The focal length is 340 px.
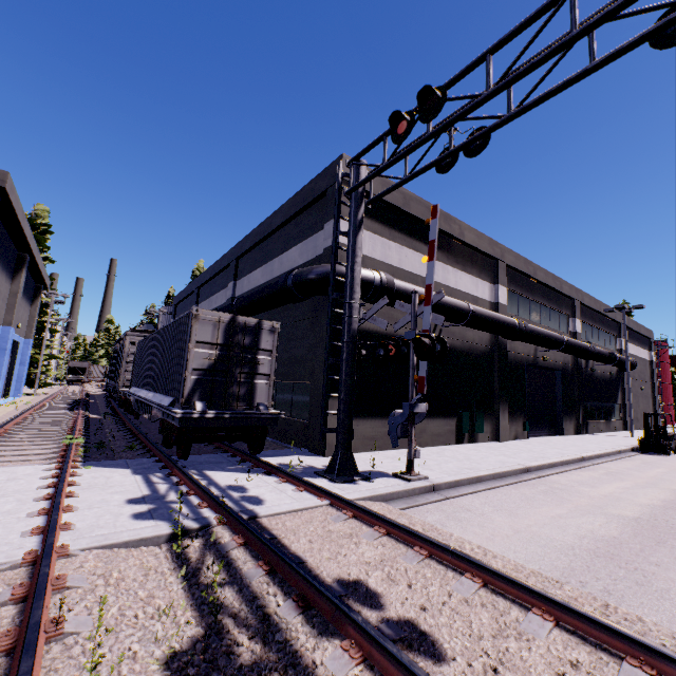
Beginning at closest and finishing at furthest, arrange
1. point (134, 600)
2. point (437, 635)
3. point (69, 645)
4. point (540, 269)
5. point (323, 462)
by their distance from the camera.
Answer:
point (69, 645) → point (437, 635) → point (134, 600) → point (323, 462) → point (540, 269)

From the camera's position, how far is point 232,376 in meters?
9.38

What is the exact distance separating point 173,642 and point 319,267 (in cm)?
965

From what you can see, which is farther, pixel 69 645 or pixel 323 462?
pixel 323 462

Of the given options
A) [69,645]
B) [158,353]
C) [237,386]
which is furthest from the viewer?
[158,353]

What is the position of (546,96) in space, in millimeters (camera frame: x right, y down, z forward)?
(3797, -4393, 6152)

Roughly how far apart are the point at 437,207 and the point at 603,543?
8.39 metres

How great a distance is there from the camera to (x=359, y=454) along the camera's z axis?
11.9 meters

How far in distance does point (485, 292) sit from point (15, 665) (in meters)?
19.6

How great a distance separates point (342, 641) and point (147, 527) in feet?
11.5

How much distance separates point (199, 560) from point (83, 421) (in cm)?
1466

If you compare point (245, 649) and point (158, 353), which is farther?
point (158, 353)

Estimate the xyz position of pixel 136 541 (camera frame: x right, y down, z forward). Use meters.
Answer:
(-2.83, 2.86, 4.75)

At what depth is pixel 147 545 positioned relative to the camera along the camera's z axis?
4.82 m

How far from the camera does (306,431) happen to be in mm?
12484

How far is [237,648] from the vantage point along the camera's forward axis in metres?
3.12

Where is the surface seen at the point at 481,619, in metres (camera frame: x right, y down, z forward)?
(1.54, 3.03, 3.64)

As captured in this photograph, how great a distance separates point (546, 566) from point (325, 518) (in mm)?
3545

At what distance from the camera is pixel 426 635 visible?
3340mm

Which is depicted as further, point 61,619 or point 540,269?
point 540,269

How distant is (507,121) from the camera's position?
6.75 m

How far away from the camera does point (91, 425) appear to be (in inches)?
607

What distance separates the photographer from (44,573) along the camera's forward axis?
3.49 m
